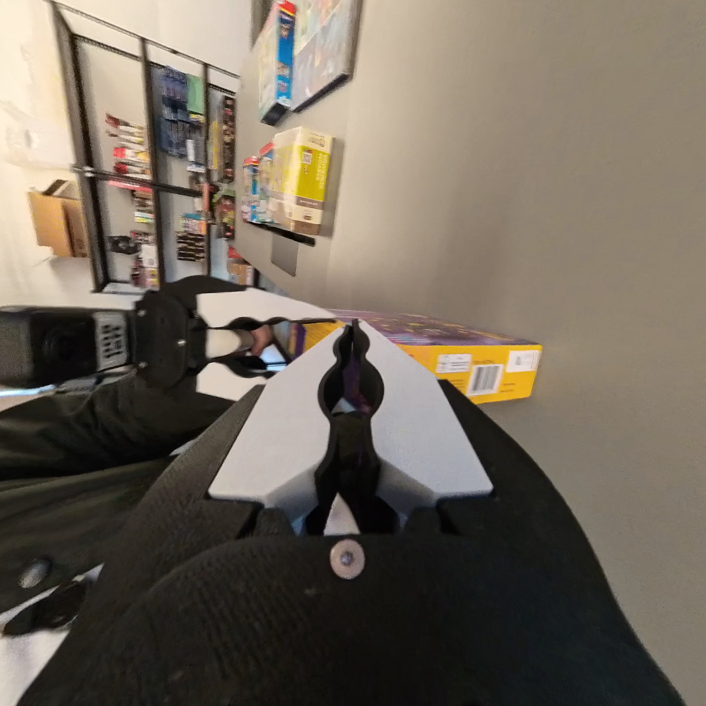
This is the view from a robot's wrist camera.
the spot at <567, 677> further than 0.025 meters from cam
Yes.
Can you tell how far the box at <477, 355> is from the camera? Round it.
0.2 meters.
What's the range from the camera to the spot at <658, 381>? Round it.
0.2 meters.
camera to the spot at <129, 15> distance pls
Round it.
2.9 meters.
